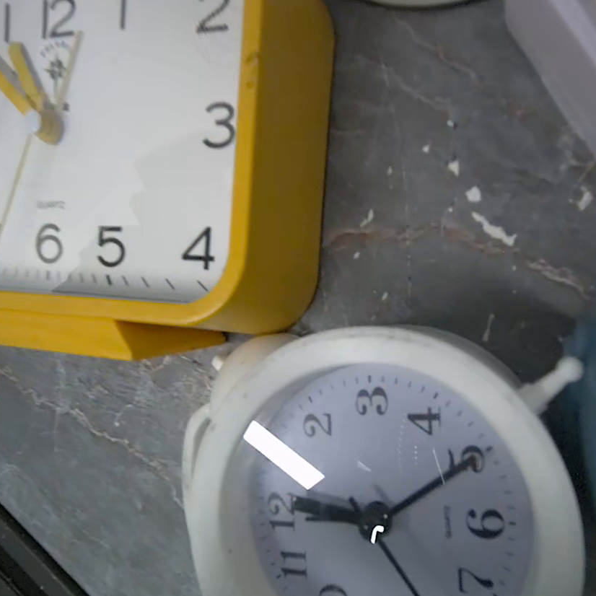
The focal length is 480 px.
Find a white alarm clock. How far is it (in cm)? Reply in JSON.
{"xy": [383, 509], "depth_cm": 11.1}
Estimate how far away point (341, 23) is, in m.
0.141
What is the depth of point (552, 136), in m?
0.126
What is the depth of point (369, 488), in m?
0.112
